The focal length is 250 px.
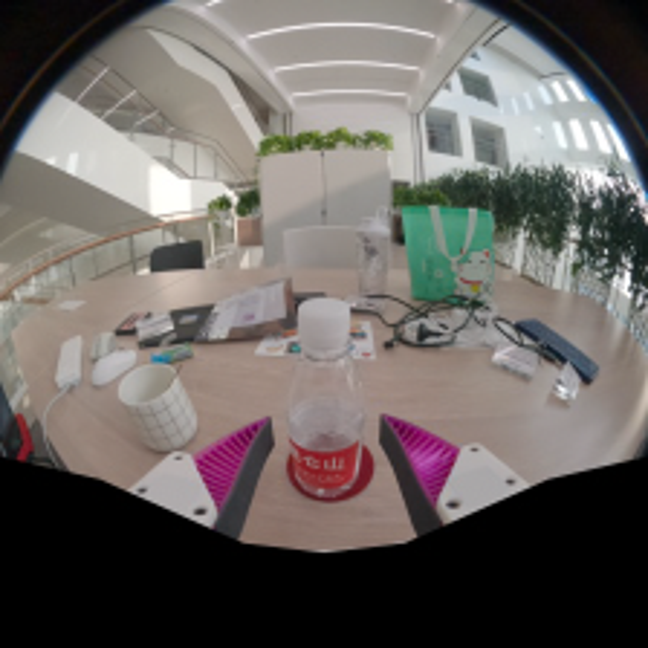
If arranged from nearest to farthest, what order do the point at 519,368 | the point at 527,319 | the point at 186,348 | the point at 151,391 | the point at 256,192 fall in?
the point at 151,391 → the point at 519,368 → the point at 186,348 → the point at 527,319 → the point at 256,192

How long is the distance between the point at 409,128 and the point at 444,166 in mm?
1282

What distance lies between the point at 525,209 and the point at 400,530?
3581 mm

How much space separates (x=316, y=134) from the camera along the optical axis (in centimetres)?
242.4

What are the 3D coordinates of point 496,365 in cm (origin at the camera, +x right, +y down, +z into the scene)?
(30.1, 7.7, 36.7)

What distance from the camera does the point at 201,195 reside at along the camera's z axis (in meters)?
4.19

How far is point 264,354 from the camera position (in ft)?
1.40

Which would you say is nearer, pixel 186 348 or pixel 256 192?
pixel 186 348

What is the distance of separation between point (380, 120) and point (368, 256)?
623.8 centimetres

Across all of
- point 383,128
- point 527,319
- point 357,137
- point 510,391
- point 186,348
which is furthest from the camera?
point 383,128

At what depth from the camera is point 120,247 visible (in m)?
2.75

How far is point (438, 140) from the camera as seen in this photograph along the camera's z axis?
13.948 feet

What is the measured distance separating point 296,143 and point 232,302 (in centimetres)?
282.8

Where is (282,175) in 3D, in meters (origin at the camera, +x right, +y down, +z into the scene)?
(-0.511, -1.729, 2.572)

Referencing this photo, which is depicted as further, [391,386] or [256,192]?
[256,192]

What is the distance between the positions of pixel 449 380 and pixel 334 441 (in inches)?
10.62

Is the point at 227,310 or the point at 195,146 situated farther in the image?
the point at 195,146

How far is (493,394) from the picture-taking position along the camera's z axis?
30.4 centimetres

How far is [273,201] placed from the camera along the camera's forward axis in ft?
8.89

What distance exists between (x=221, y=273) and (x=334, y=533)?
104.2 cm

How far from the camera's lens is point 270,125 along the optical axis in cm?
500.6

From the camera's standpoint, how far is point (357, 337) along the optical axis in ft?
1.57

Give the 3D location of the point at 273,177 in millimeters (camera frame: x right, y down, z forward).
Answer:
(-617, -1708, 2590)
